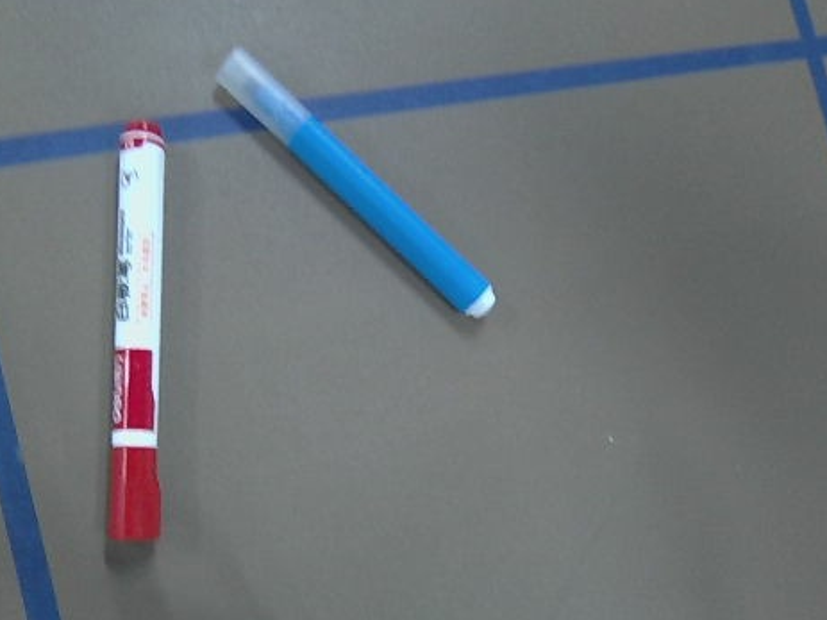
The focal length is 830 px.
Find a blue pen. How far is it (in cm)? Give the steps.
Location: (245, 81)
Endpoints: (225, 59), (488, 310)
Apparent size = √((488 − 225)² + (310 − 59)²) = 364 px
Actual size ≈ 13.6 cm
Distance from the camera = focal length × actual size / apparent size = 830 × 13.6 / 364 = 31.0 cm
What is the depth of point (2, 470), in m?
0.278
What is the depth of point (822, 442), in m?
0.376
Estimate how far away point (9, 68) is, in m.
0.293
